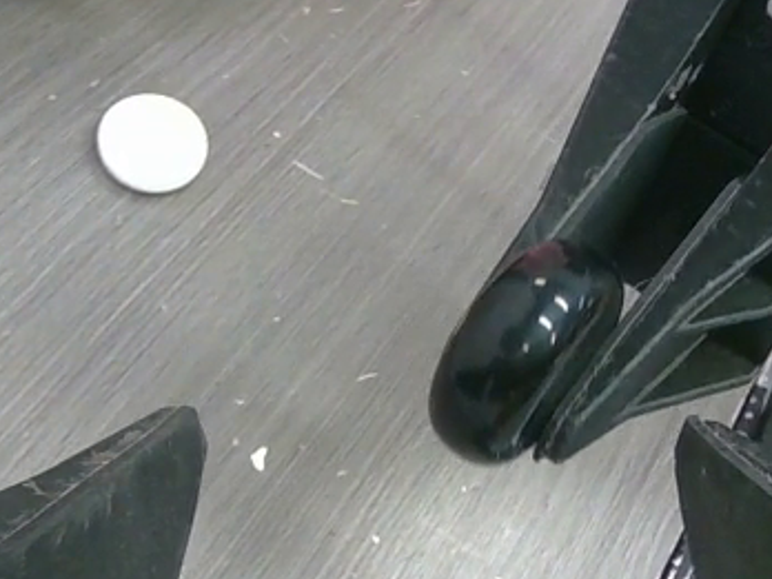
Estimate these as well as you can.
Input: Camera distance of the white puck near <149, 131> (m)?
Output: 0.406
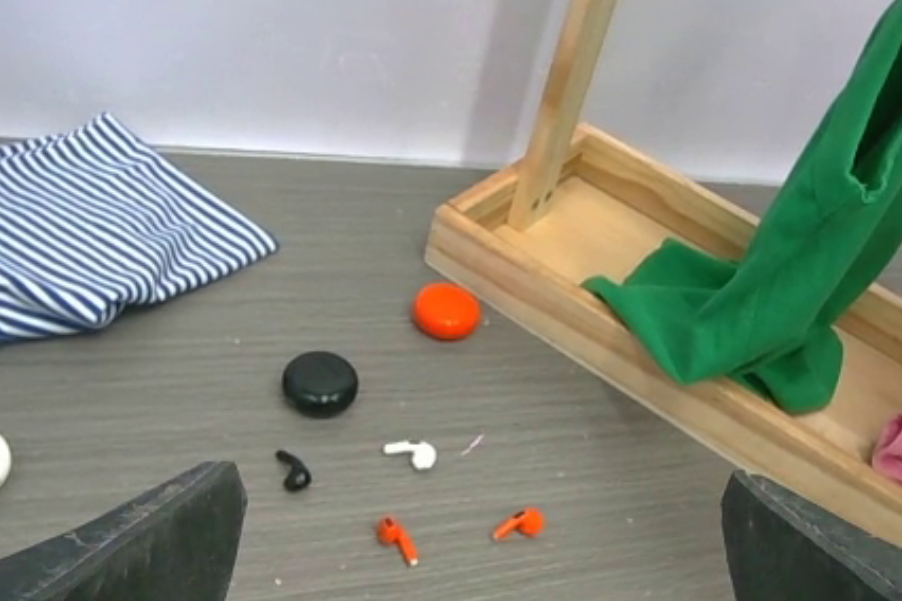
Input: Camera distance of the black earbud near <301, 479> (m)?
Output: 0.492
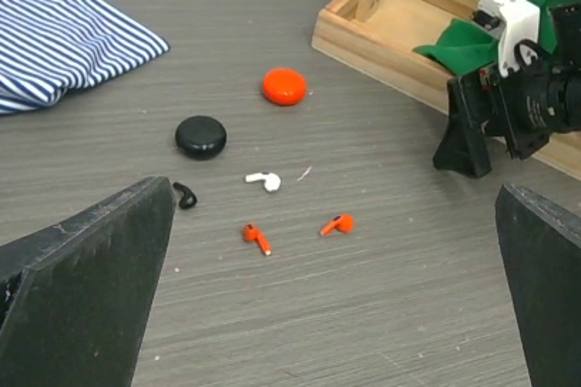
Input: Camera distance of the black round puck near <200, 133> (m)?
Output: 0.536
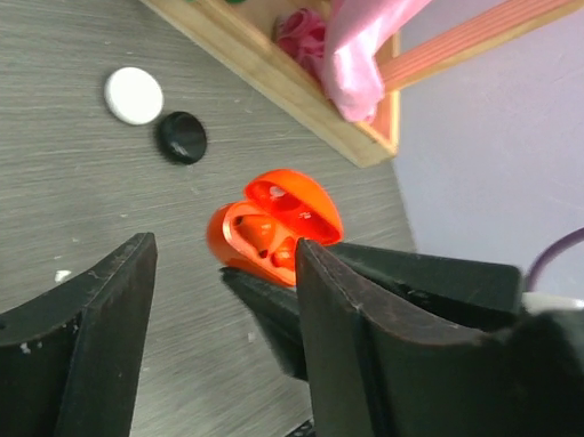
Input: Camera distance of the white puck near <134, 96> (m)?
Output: 0.371
